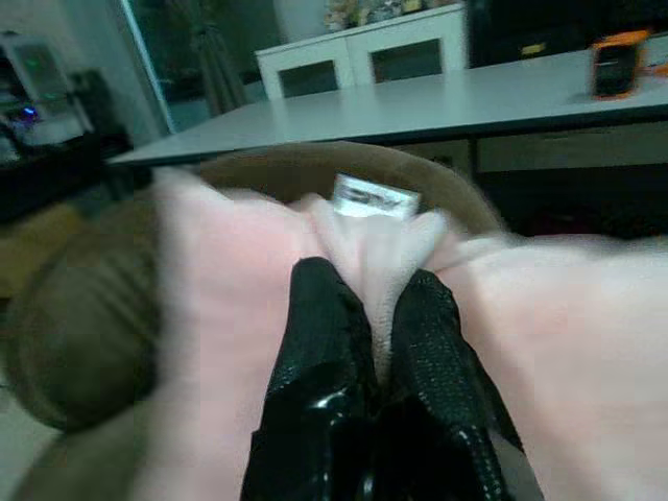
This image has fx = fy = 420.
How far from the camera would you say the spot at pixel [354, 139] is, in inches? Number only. 32.1
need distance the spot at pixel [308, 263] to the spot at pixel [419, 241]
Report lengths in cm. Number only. 2.5
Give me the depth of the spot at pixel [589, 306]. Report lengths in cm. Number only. 10.1
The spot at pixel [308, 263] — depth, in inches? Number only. 3.4
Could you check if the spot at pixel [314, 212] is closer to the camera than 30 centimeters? yes
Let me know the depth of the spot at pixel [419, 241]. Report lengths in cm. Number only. 9.3
